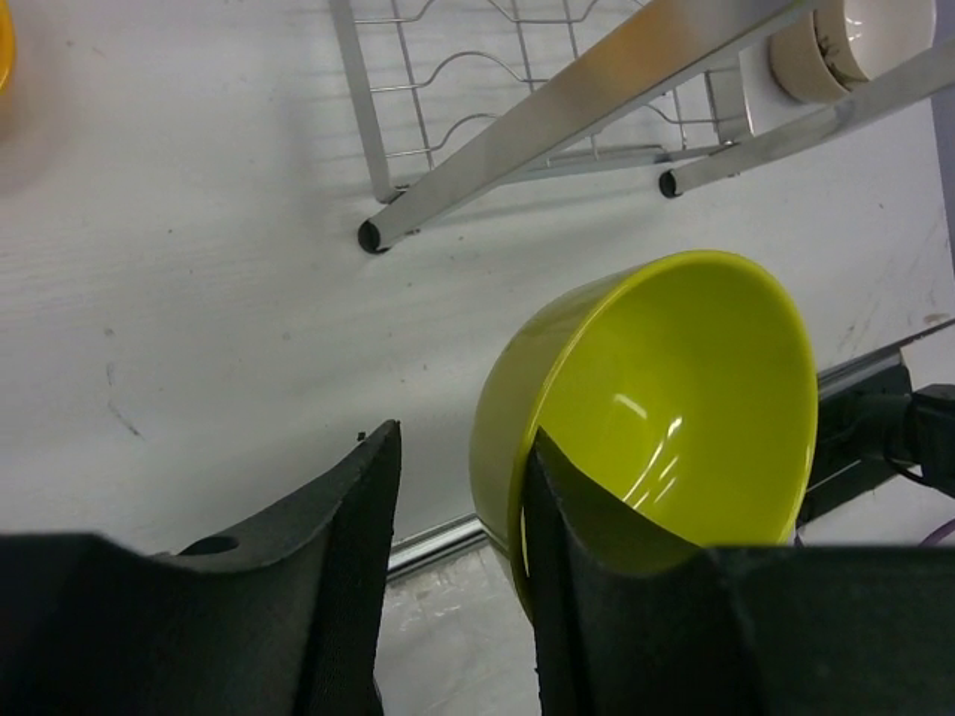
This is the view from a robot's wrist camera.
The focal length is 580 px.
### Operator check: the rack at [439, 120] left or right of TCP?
Left.

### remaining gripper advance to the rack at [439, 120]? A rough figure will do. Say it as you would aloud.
Thirty centimetres.

